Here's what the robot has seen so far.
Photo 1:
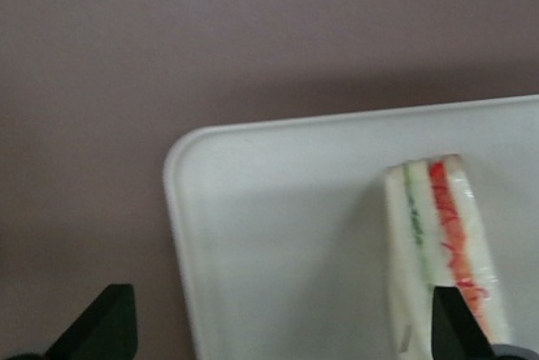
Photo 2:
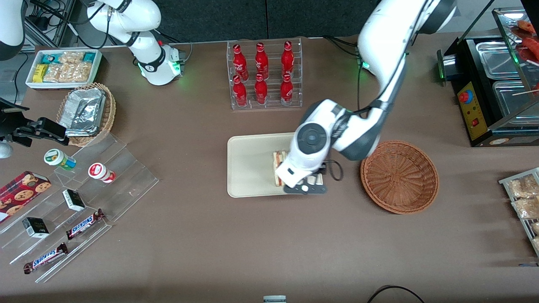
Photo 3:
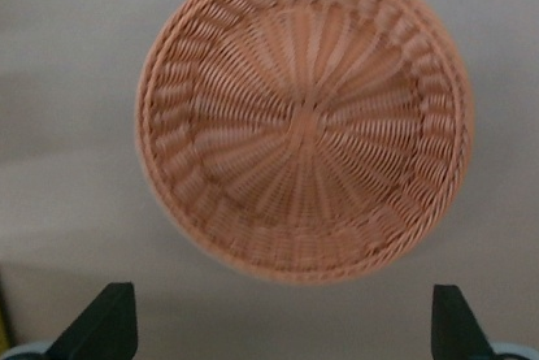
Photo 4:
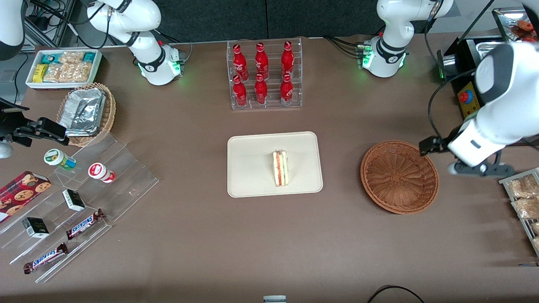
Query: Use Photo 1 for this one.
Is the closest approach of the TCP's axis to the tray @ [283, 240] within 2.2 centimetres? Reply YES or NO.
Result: NO
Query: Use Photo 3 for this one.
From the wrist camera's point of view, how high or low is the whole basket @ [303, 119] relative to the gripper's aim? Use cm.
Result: 1.1 centimetres up
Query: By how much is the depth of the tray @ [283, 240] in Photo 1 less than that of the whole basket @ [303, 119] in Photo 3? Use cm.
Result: 14.5 centimetres
